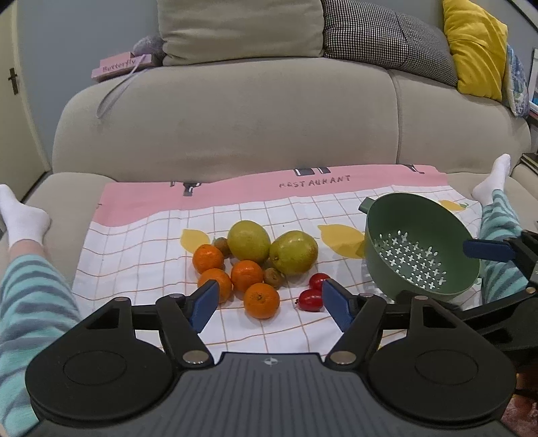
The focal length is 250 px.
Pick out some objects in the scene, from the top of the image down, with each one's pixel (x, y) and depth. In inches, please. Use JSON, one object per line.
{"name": "beige pillow", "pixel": [192, 31], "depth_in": 17.4}
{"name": "black white checkered pillow", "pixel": [366, 32], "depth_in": 19.2}
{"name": "pink box", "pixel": [122, 57], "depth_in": 19.1}
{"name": "pink box", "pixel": [101, 74], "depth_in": 18.6}
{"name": "beige sofa", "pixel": [213, 121], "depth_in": 20.5}
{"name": "yellow-green round fruit", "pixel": [247, 240], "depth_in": 13.4}
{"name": "green colander", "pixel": [413, 243], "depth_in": 15.5}
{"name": "small brown nut", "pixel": [221, 243], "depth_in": 14.7}
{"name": "yellow-green round fruit", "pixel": [294, 252], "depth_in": 12.7}
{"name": "white checkered cloth", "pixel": [145, 261], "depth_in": 14.6}
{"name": "small brown nut", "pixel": [272, 277], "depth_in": 12.9}
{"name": "red tomato", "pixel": [315, 281], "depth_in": 12.7}
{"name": "red tomato", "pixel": [310, 300], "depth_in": 11.9}

